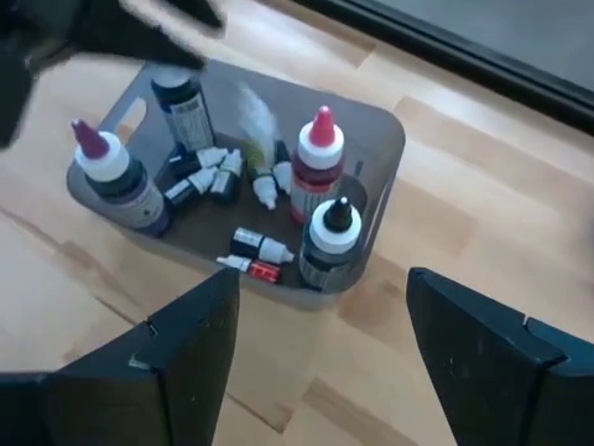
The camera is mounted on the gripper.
Relative to the camera, pixel (543, 317) sits at a depth of 11.9 in.
Pixel (396, 331) is at a depth of 11.7 in.
Checking pixel (389, 226) against pixel (141, 36), the farther from the camera turns out to be pixel (389, 226).
Measured point to point, pixel (141, 36) and pixel (543, 317) are 12.8 in apart.
The z-distance from the camera to pixel (175, 180) is 13.3 in.
